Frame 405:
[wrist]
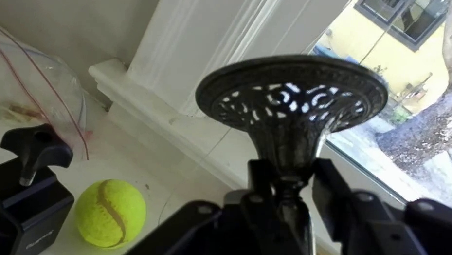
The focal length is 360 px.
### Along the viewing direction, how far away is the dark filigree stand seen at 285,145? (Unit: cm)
15.9 centimetres

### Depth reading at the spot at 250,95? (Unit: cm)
15.4 centimetres

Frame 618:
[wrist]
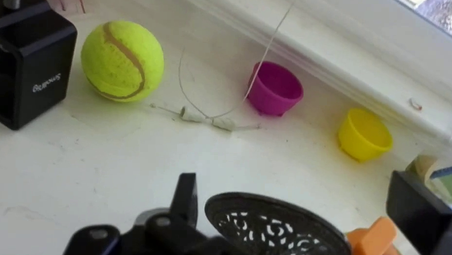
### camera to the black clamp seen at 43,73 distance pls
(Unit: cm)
23.0 centimetres

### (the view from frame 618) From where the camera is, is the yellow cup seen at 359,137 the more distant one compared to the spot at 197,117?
yes

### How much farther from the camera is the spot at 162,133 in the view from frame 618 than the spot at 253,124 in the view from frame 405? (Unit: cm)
14.1 centimetres

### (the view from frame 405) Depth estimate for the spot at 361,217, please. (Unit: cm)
11.2 centimetres

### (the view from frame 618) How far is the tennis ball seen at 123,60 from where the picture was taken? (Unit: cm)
26.6 centimetres

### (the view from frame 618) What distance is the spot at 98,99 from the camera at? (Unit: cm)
29.8 centimetres

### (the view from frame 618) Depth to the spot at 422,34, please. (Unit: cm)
43.2 centimetres

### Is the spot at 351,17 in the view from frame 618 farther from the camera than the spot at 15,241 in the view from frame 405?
yes

